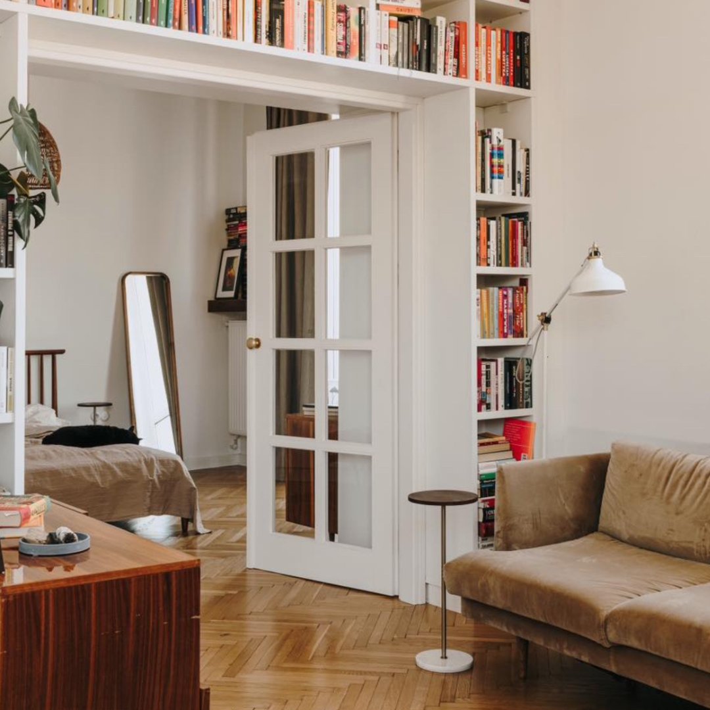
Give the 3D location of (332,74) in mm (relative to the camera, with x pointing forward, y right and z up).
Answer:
(3965, -90, 1110)

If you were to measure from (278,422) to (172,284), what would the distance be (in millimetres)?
3647

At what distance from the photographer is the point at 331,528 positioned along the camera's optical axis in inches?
184

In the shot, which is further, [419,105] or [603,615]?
[419,105]

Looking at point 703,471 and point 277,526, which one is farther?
point 277,526

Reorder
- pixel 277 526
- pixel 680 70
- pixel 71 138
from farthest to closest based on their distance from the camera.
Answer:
pixel 71 138 > pixel 277 526 > pixel 680 70

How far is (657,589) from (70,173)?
5943 mm

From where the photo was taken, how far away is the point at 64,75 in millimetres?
3748

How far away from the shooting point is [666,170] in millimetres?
3959

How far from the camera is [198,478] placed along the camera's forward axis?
7.78 metres

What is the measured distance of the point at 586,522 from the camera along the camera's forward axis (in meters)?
3.73

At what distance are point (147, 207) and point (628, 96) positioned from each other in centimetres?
482

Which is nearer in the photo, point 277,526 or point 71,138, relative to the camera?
point 277,526

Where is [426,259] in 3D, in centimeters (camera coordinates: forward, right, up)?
(441, 31, 42)

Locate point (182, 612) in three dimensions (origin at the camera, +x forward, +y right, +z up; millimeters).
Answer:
(2221, -383, -571)

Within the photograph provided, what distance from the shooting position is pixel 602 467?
12.5ft

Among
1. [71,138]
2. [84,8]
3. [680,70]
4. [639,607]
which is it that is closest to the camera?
[639,607]

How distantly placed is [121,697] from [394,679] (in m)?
1.49

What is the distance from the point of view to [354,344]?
4543 mm

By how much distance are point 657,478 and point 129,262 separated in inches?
212

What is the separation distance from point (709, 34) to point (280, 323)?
224 cm

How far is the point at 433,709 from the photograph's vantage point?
3.17 metres

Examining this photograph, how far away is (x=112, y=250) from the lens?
309 inches
